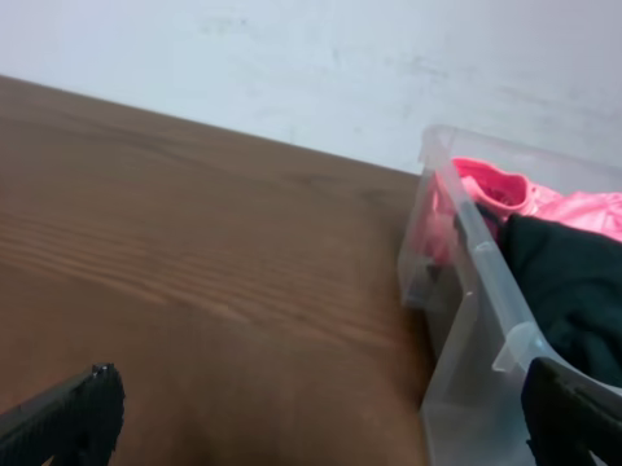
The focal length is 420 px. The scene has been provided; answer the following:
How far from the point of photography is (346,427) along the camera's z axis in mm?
263

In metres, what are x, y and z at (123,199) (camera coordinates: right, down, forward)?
(-0.183, -0.032, 0.412)

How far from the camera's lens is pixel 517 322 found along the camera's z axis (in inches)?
6.44

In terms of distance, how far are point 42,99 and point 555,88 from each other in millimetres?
678

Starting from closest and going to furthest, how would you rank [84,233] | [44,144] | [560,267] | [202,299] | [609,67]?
[560,267] → [202,299] → [84,233] → [44,144] → [609,67]

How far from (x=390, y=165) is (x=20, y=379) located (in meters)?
0.504

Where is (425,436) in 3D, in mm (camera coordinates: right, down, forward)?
(74, 132, 269)

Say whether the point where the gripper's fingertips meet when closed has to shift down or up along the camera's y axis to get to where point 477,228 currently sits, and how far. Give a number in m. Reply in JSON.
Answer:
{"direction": "up", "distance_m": 0.036}

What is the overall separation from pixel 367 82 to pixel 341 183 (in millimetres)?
140

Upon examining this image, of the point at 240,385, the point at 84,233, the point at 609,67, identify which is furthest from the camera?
the point at 609,67

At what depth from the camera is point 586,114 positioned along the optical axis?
0.549 m

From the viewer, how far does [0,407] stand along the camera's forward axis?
0.228m

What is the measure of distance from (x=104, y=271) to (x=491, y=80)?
1.644 ft

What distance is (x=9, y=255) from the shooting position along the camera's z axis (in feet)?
1.051

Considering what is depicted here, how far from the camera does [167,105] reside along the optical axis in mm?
599

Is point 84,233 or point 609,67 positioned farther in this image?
point 609,67

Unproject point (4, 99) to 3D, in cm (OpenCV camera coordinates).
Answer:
(-39.5, -17.3, 54.0)

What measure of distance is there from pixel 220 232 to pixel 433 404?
24.0cm

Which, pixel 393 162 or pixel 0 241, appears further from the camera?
pixel 393 162

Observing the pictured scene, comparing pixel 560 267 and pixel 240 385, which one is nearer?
pixel 560 267

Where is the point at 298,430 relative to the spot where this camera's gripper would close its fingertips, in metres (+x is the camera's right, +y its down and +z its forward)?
(-0.007, 0.086, 0.159)

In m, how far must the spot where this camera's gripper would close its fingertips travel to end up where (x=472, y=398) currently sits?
0.158

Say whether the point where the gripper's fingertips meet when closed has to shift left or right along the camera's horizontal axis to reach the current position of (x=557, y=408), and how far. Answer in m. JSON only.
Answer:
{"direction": "right", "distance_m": 0.048}

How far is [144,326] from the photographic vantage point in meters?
0.294

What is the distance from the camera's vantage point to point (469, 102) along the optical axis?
0.557 meters

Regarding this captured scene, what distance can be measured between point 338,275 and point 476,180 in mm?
146

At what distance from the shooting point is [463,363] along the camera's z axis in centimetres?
23.1
